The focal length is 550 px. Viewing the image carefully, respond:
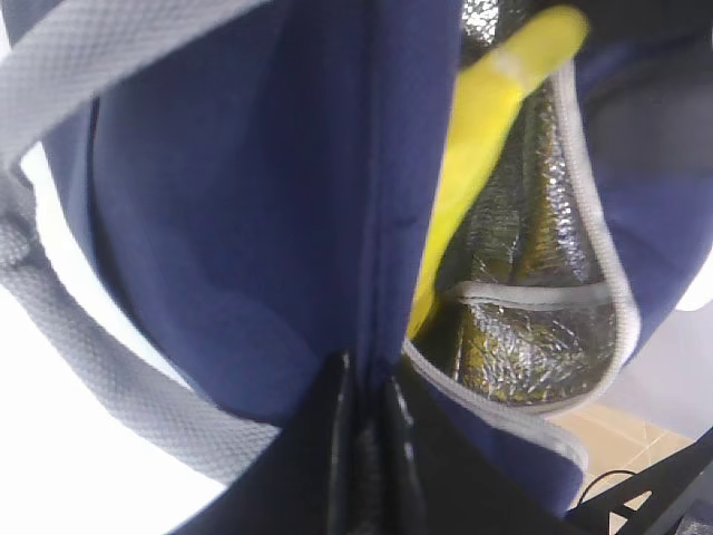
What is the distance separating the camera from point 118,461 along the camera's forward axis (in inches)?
10.14

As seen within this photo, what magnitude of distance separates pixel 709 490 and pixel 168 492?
0.699 meters

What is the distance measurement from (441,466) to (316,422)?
0.021 metres

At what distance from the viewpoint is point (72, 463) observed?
24.7 cm

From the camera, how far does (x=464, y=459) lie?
0.254ft

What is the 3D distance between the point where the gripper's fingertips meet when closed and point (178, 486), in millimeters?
196

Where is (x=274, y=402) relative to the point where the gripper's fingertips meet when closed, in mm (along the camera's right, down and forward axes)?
(-24, 4, 21)

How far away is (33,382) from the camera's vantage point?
23.6 cm

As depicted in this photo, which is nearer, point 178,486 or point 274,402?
point 274,402

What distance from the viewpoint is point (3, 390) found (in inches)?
9.04

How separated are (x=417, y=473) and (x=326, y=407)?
22 millimetres

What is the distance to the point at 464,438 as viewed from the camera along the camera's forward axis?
0.273 ft

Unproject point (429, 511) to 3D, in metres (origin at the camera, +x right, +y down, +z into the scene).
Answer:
(0.009, 0.031, 0.066)

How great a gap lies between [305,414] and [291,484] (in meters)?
0.019

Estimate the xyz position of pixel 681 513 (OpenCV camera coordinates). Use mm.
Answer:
(392, 319, 666)

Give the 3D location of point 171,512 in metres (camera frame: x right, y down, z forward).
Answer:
(-0.092, 0.130, 0.273)

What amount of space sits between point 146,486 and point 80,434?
4.2 cm

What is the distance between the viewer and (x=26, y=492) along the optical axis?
239 millimetres

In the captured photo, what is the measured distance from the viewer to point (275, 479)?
0.236 feet

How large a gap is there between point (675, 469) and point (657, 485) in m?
0.031

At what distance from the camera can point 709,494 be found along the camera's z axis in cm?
68.8
